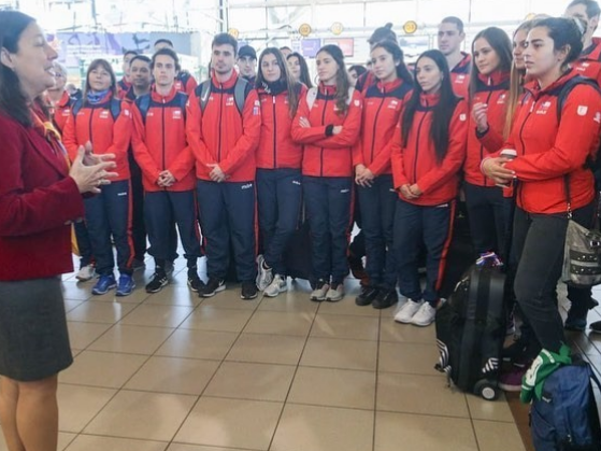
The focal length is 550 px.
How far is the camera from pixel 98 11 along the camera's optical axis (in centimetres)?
953

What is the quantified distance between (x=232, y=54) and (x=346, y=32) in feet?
18.8

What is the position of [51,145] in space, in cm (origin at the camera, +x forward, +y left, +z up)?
(164, 76, 24)

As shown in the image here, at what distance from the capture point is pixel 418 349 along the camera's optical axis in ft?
10.3

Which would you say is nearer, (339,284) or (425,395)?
(425,395)

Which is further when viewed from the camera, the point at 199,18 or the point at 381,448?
the point at 199,18

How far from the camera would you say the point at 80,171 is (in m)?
1.57

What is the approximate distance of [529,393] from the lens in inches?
83.8

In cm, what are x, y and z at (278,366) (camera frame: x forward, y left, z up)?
(290, 12, -74)

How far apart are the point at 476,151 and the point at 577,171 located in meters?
0.94

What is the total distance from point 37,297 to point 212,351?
1.63 metres

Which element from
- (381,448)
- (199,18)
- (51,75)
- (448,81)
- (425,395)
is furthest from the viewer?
(199,18)

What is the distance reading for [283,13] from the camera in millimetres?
9385

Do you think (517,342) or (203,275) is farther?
(203,275)

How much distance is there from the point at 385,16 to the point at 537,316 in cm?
760

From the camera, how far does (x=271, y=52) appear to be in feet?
12.4

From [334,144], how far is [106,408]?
83.3 inches

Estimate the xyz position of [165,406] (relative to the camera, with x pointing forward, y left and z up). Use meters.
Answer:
(2.48, 0.62, -0.82)

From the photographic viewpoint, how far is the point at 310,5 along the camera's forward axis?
8.97m

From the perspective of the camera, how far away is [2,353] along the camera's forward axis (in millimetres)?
1543

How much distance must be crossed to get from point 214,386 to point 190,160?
1.78m

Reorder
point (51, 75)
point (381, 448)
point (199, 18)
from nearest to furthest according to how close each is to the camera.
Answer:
point (51, 75) < point (381, 448) < point (199, 18)

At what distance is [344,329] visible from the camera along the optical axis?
3390mm
